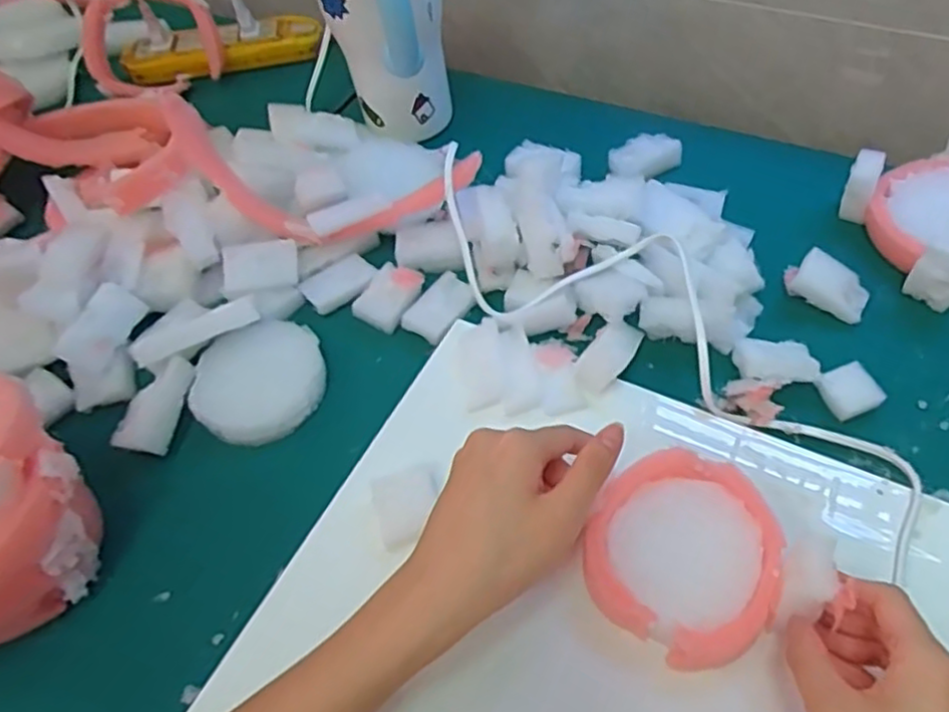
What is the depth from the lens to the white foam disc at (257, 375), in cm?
43.5
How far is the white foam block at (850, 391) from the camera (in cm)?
42.2
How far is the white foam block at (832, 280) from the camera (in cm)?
46.5
